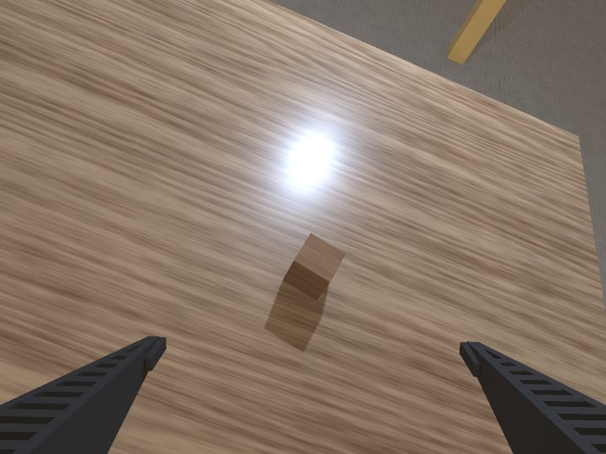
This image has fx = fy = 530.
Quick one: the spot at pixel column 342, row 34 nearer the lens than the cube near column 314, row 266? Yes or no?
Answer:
No.
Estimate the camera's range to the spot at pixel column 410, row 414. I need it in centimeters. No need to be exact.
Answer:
37 centimeters.
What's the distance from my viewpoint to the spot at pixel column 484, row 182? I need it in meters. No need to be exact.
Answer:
0.55 meters.
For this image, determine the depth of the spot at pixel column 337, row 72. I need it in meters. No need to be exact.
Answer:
0.57 meters.
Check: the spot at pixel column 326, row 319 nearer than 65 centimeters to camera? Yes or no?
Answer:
Yes.
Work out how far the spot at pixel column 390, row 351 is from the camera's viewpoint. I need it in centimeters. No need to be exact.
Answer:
40 centimeters.
